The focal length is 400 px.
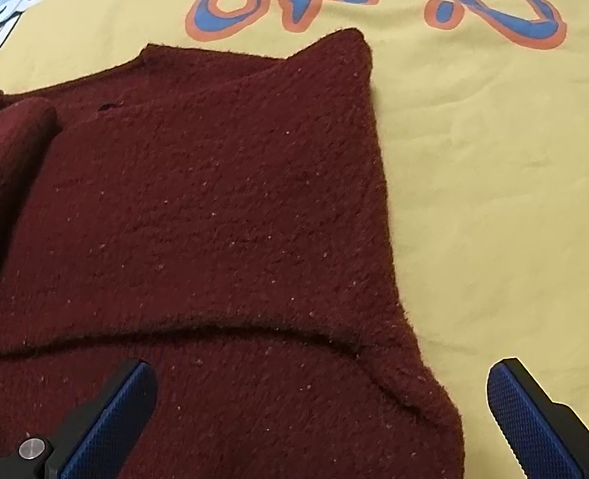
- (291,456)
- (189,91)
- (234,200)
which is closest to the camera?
(291,456)

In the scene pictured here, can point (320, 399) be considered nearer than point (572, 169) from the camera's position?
Yes

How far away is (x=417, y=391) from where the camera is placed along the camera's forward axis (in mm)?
157

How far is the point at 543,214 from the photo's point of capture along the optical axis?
0.200m

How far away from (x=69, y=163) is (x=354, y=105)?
18.3cm

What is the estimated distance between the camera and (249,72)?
0.811ft

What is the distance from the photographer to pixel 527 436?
0.076 metres

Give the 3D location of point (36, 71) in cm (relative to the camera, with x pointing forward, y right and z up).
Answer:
(31.1, -26.1, 16.6)

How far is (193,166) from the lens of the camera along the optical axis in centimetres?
21.4

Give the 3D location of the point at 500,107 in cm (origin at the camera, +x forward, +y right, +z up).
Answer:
(23.5, 13.9, 9.2)

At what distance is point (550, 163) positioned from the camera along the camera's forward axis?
214 mm

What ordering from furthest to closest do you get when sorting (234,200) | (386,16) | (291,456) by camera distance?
(386,16) → (234,200) → (291,456)

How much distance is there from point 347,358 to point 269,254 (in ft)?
0.200

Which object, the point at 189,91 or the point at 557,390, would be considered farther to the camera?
the point at 189,91

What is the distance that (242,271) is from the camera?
188 millimetres

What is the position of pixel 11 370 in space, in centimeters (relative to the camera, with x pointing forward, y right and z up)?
(18.3, -17.1, -7.5)

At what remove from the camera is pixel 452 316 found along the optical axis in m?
0.183

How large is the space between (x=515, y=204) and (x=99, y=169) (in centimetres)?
24.9

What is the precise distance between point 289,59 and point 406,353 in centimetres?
18.2

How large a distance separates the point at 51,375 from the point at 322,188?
18.0cm

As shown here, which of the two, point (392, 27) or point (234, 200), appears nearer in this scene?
point (234, 200)

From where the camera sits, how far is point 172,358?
7.15 inches

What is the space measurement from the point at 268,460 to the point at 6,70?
458 millimetres
